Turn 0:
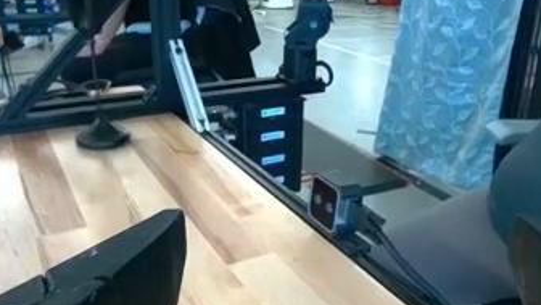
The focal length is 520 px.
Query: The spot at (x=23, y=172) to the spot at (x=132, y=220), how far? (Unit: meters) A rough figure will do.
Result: approximately 0.19 meters
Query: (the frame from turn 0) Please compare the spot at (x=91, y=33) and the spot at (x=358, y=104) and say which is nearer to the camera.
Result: the spot at (x=91, y=33)
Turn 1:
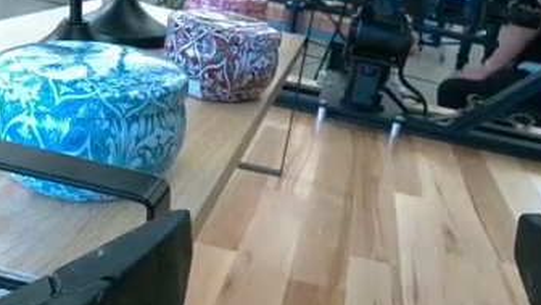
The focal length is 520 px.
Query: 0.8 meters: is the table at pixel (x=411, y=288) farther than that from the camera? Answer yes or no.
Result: no
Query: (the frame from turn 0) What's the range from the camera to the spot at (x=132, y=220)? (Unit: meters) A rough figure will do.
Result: approximately 0.52 meters
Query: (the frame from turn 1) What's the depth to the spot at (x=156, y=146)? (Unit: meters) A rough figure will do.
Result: approximately 0.18 meters
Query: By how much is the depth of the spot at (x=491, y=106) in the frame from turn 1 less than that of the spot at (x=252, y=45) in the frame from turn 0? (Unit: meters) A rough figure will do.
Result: 1.51 meters
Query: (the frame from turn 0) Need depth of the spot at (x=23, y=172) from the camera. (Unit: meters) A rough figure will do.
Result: approximately 0.63 meters
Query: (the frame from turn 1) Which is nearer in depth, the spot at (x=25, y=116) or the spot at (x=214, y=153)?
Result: the spot at (x=25, y=116)
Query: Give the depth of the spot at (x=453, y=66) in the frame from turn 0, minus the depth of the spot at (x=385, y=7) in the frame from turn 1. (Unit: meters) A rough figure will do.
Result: 1.66 meters
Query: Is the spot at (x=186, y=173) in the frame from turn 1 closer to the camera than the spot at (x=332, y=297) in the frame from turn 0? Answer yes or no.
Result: yes
